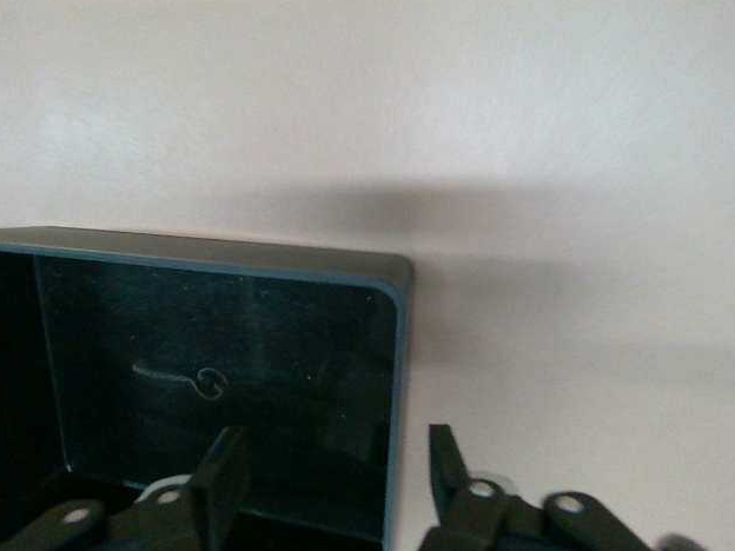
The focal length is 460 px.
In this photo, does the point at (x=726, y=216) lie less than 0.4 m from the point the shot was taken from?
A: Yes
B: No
A
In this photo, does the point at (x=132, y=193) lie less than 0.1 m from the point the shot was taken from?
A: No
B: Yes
A
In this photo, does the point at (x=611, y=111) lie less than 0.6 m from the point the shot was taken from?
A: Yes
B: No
A
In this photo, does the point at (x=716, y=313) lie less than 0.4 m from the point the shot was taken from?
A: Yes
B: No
A
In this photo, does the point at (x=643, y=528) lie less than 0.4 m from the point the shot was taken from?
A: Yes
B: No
A
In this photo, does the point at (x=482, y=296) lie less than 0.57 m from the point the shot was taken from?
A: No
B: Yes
B
